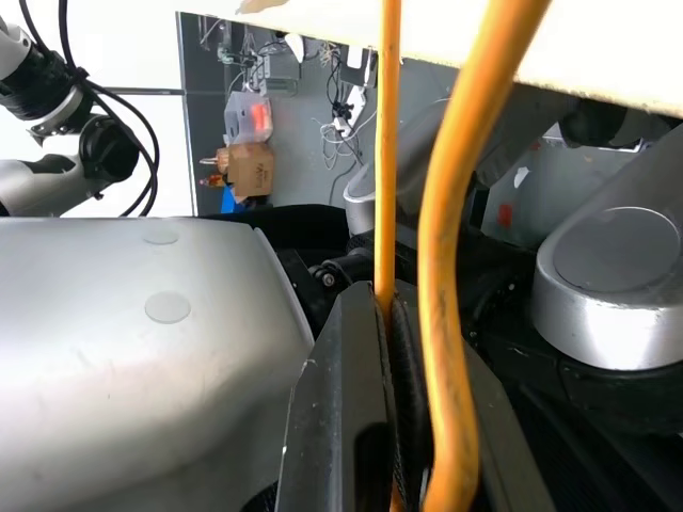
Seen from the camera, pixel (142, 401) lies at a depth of 161 millimeters.
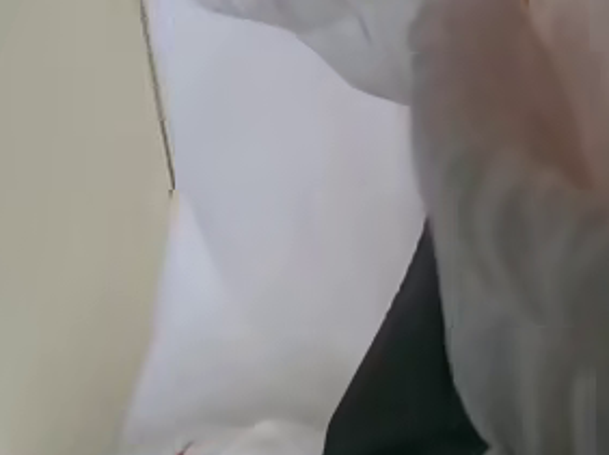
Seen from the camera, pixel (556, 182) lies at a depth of 71 millimeters.
